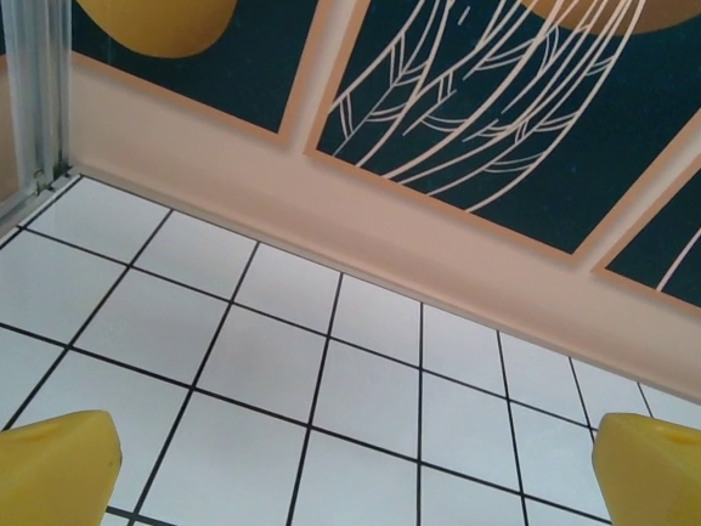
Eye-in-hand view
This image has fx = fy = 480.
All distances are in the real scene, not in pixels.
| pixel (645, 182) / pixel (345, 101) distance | 310 millimeters. |
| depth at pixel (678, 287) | 547 millimeters. |
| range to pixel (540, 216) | 515 millimeters. |
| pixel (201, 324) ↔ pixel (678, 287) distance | 524 millimeters. |
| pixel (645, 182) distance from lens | 476 millimeters. |
